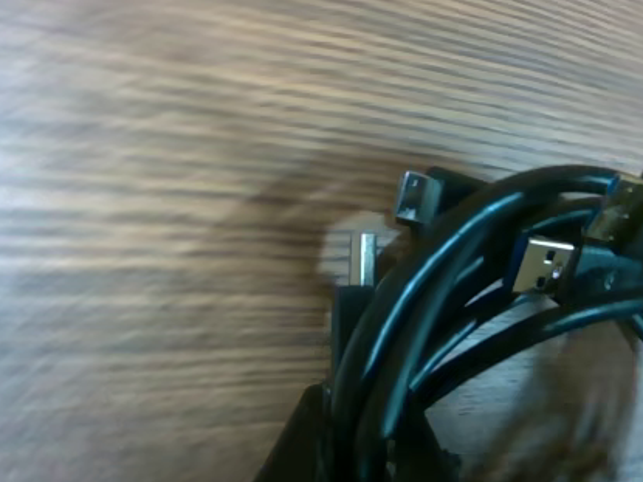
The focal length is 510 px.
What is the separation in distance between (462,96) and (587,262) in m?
0.053

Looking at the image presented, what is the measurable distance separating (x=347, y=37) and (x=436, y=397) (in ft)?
0.251

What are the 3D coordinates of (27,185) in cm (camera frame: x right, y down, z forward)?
(-5.0, -1.0, 8.9)

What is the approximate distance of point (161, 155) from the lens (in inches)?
3.78

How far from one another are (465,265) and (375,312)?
0.018 meters

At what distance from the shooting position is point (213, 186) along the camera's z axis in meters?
0.099

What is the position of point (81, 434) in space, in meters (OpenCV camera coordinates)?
(-0.044, 0.035, 0.095)

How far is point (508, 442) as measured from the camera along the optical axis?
0.422 ft

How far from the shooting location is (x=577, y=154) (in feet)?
0.426

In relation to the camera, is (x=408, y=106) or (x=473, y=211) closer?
(x=473, y=211)

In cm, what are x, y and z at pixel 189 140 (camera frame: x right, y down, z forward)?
(-2.5, -1.9, 9.7)

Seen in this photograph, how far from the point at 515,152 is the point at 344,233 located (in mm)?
50

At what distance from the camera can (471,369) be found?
0.095 meters

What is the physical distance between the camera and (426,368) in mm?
90

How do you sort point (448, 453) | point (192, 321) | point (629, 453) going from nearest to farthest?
1. point (192, 321)
2. point (448, 453)
3. point (629, 453)

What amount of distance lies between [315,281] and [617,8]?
0.113 m

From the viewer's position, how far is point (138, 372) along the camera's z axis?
97 mm

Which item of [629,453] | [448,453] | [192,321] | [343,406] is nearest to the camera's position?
[343,406]

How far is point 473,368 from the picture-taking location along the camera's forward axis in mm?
95

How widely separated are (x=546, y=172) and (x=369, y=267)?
1.52 inches

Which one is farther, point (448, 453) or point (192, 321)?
point (448, 453)

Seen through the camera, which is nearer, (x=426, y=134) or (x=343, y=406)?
(x=343, y=406)

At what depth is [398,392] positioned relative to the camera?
75 millimetres
